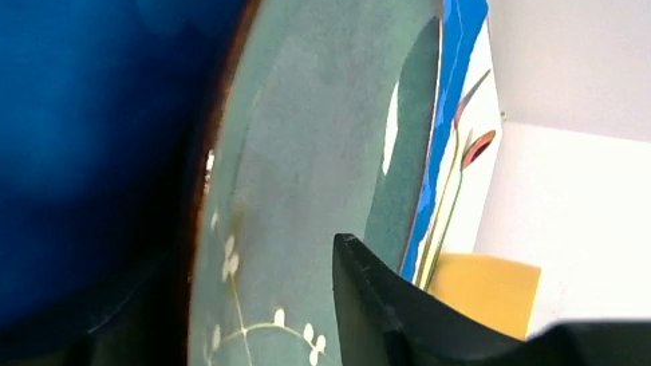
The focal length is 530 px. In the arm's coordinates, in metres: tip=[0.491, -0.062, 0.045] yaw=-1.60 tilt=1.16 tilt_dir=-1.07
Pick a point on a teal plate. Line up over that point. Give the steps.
Teal plate: at (314, 154)
Going straight down, the gripper lands at: (248, 238)
Gap right in the picture ≈ 0.044 m
Gap up in the picture ≈ 0.012 m
Picture right, in the arm's axes = (cos(yaw), sin(yaw)) = (cos(-1.60), sin(-1.60)) = (-0.029, -1.000)
Picture up, in the arm's axes = (-sin(yaw), cos(yaw)) = (1.000, -0.029)
Move = gap right · picture right + gap up · picture up = 0.044 · (-0.029, -1.000) + 0.012 · (1.000, -0.029) = (0.011, -0.044) m
Goal = tip + move = (0.491, -0.062) + (0.011, -0.044) = (0.502, -0.106) m
Length of the move = √(0.011² + (-0.044)²) = 0.045 m
Lined up already (within 0.02 m)? 0.045 ≥ 0.02, so no
